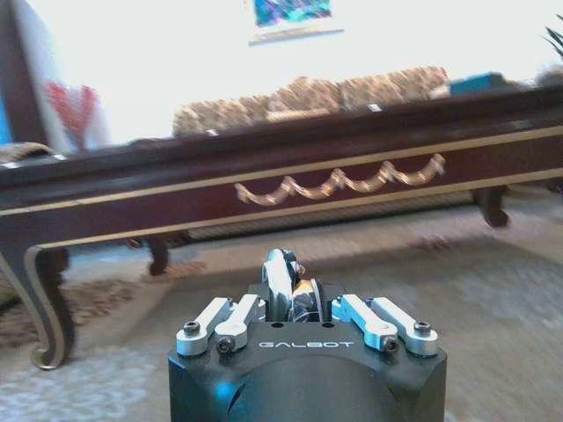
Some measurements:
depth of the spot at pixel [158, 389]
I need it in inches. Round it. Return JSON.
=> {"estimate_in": 28}
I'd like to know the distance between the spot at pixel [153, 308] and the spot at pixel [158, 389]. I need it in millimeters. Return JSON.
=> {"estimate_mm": 492}
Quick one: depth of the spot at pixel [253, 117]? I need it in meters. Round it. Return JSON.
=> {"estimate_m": 2.52}
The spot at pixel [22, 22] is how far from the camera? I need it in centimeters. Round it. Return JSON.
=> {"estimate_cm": 278}
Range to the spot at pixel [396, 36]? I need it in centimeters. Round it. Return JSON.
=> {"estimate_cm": 269}
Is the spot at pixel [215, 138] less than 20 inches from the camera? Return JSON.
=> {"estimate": false}
